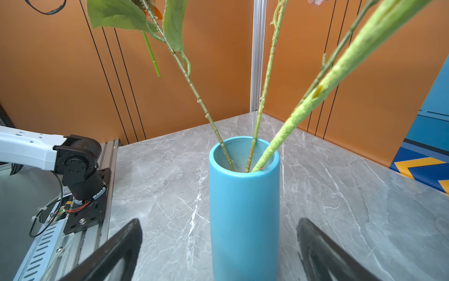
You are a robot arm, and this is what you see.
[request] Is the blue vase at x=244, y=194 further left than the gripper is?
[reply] no
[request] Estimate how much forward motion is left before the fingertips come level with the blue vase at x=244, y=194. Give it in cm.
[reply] ~4.0 centimetres
